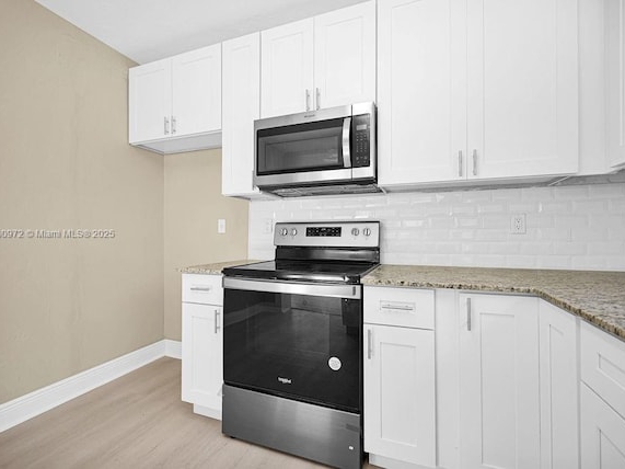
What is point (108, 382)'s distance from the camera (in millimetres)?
2519

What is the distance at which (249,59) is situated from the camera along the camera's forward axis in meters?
2.13

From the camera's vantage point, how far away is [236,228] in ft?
8.93

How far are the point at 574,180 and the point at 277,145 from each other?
5.29 feet

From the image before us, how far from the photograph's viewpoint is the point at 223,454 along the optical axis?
1.70 metres

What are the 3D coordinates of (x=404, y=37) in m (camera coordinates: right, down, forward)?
(0.50, -1.06, 1.76)

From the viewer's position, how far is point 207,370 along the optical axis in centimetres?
196

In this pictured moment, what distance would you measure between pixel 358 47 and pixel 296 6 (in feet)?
1.86

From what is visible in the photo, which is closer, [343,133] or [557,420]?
[557,420]

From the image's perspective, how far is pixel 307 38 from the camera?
1.97 m

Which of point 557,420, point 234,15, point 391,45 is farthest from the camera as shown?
point 234,15

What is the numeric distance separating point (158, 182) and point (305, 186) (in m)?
1.69

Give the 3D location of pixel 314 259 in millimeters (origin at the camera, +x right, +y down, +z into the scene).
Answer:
(18, 169, 2243)

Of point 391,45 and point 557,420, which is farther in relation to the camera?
point 391,45

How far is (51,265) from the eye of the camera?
7.22 feet

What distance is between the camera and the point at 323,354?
1.61m

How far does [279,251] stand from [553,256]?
1676mm

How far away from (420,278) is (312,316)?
21.8 inches

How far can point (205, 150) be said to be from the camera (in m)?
2.89

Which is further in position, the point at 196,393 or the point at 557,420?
the point at 196,393

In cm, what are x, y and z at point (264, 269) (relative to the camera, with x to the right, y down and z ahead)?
(-26, 19, 180)

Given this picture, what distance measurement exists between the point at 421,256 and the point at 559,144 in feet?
3.00

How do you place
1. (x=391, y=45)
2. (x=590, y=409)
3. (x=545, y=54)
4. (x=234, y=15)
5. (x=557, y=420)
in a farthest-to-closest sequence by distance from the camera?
(x=234, y=15)
(x=391, y=45)
(x=545, y=54)
(x=557, y=420)
(x=590, y=409)
